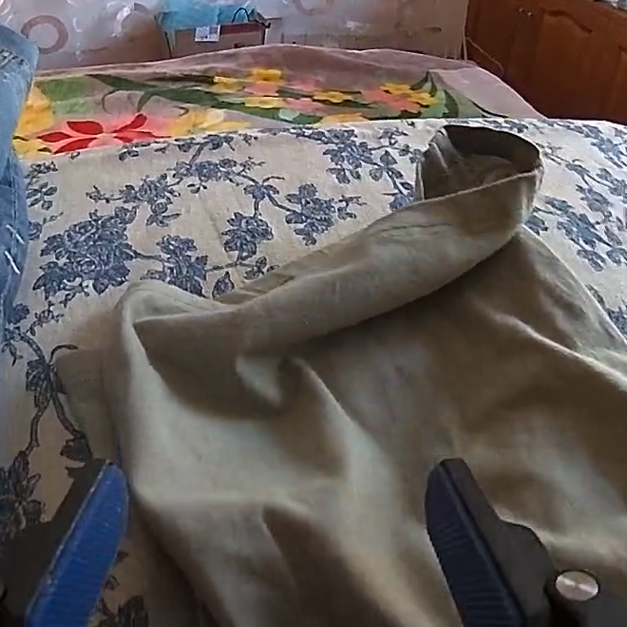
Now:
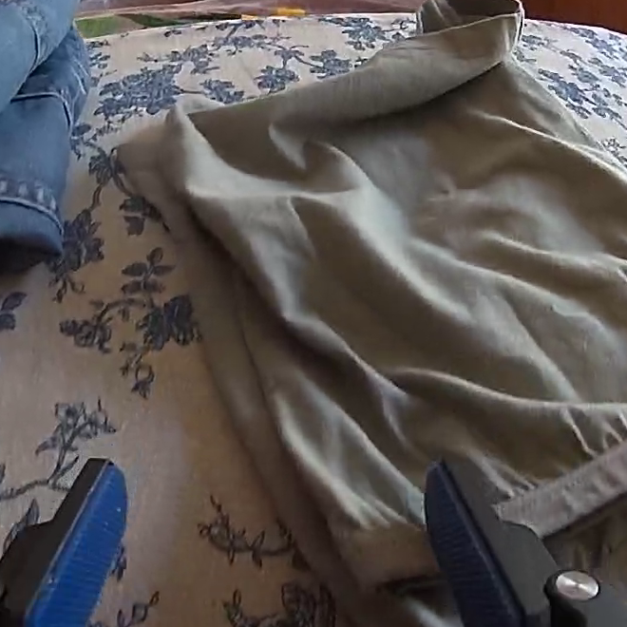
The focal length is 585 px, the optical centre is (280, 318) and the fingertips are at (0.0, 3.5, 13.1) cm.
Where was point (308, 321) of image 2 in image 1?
out of view
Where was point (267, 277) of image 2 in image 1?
[234, 625]
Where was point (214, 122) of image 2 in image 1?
[169, 337]
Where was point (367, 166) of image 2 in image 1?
[353, 400]
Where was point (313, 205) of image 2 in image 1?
[290, 518]
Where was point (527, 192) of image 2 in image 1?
[543, 439]
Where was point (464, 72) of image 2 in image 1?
[472, 255]
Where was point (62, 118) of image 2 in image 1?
out of view
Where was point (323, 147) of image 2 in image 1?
[301, 370]
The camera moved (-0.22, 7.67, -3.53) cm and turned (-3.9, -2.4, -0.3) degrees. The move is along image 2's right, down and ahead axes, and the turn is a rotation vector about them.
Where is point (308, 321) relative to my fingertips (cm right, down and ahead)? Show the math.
Match in image 1: out of view, so can't triangulate
Depth: about 16.1 cm
Right of the camera = (x - centre x) * depth / focal length = (308 - 280) * 16.1 / 585 = 0.8 cm
Down from the camera = (y - centre y) * depth / focal length = (321 - 318) * 16.1 / 585 = 0.1 cm
Offset = (right, down, depth) - fingertips = (0.8, 0.1, 16.1) - (0.0, 3.5, 13.1) = (0.8, -3.4, 3.0) cm
Between the fingers? no
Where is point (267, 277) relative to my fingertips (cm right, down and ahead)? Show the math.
Match in image 1: (234, 625)
Lens distortion: too large to triangulate
Depth: about 16.6 cm
Right of the camera = (x - centre x) * depth / focal length = (267 - 280) * 16.6 / 585 = -0.4 cm
Down from the camera = (y - centre y) * depth / focal length = (277 - 318) * 16.6 / 585 = -1.2 cm
Offset = (right, down, depth) - fingertips = (-0.4, -1.2, 16.6) - (0.0, 3.5, 13.1) = (-0.4, -4.7, 3.5) cm
Between the fingers? no
